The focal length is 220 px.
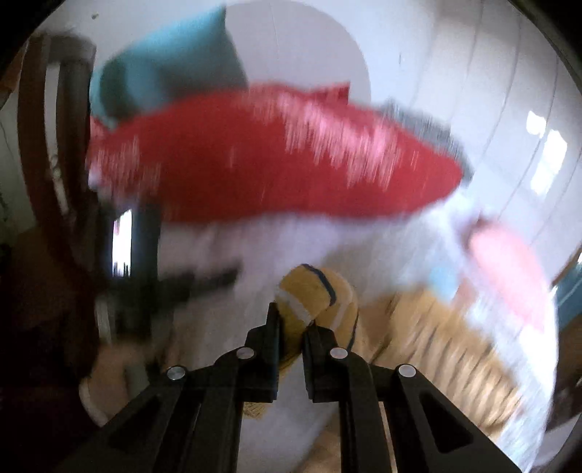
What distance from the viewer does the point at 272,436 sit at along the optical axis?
185mm

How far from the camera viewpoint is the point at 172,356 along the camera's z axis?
0.744 feet

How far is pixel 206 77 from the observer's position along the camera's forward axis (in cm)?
33.5

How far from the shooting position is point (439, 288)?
15.44 inches

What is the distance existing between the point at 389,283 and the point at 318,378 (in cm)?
35.3

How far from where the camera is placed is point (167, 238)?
1.123ft

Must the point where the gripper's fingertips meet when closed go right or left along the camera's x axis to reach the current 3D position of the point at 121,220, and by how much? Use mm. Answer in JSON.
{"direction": "left", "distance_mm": 141}

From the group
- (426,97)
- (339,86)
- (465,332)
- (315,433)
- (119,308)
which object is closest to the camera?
(119,308)

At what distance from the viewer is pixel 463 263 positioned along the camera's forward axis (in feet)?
1.541

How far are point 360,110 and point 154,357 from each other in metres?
0.543

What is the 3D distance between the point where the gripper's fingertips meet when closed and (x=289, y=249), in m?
0.266

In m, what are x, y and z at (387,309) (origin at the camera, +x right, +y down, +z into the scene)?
(0.151, 0.088, 0.304)

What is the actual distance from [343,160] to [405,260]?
24.3 cm

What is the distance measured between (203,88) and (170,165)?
0.760 ft

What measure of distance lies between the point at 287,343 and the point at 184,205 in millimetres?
307

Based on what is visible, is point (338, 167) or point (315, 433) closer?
point (315, 433)

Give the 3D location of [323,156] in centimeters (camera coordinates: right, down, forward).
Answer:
(6.2, -15.9, 35.1)

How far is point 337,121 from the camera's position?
33.5 centimetres

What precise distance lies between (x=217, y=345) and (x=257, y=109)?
334 millimetres

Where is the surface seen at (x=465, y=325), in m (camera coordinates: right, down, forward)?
(0.368, 0.154, 0.332)

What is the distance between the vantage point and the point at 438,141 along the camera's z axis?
793mm

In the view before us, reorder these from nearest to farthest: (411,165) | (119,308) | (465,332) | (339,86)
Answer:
(119,308), (465,332), (411,165), (339,86)

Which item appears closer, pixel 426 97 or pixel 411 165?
pixel 411 165

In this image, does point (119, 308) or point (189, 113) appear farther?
point (189, 113)

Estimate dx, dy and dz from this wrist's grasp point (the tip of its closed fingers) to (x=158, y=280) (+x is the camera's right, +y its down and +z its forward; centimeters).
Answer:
(-10.9, -1.2, 3.5)

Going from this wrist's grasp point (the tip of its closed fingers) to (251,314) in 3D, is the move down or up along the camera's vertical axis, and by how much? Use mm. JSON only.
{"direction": "down", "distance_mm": 50}

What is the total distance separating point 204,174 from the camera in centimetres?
30.4
